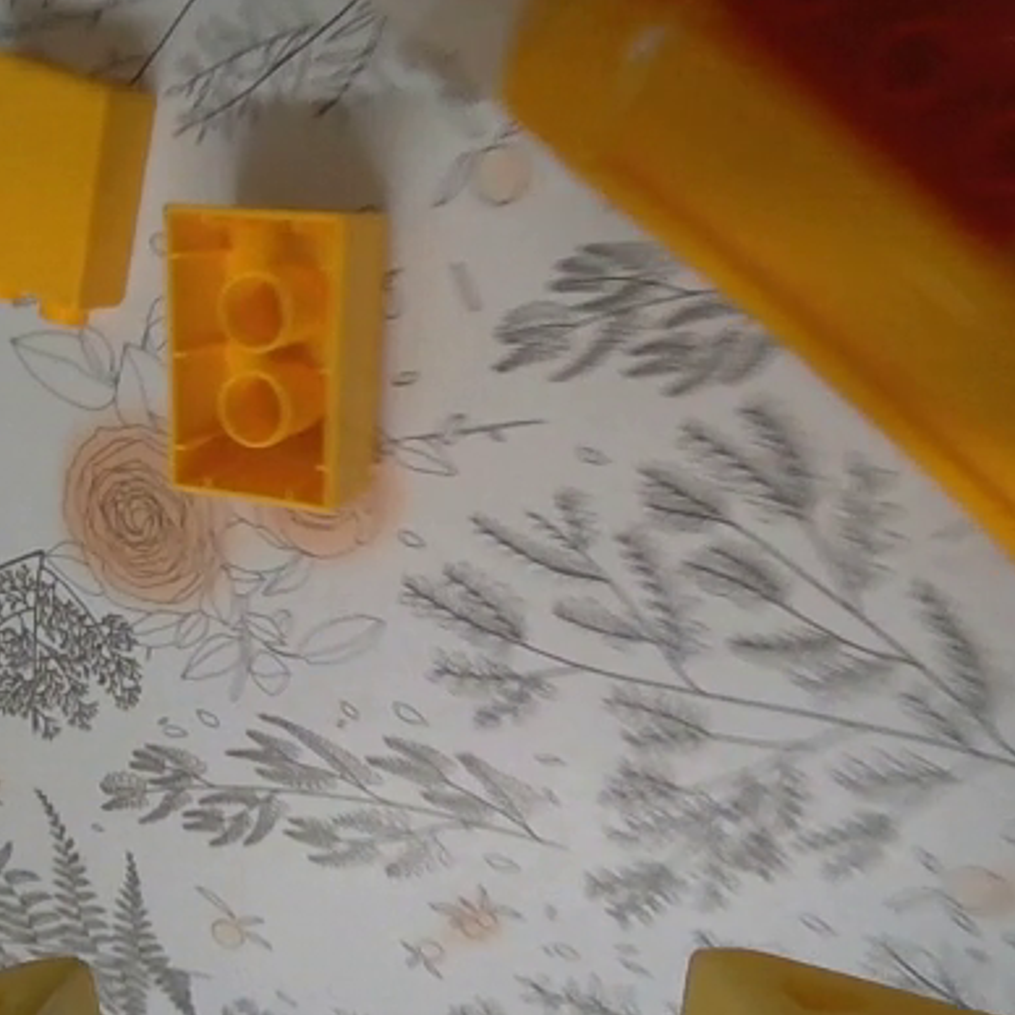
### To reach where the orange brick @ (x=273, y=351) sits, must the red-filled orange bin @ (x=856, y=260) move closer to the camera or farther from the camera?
farther

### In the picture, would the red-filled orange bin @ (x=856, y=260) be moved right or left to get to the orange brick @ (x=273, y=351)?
left

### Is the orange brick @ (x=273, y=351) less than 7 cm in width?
yes

